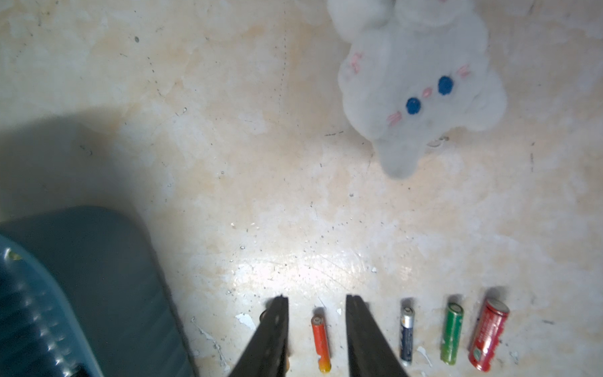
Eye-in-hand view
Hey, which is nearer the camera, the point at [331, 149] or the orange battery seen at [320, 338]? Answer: The point at [331, 149].
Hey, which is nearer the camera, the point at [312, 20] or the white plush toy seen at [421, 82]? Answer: The white plush toy seen at [421, 82].
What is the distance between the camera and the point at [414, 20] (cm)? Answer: ~9.6 centimeters.
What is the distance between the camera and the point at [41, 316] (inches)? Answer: ~8.3 inches.
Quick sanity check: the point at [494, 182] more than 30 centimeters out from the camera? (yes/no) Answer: No.
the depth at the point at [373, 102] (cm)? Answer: ~10.6 centimeters.
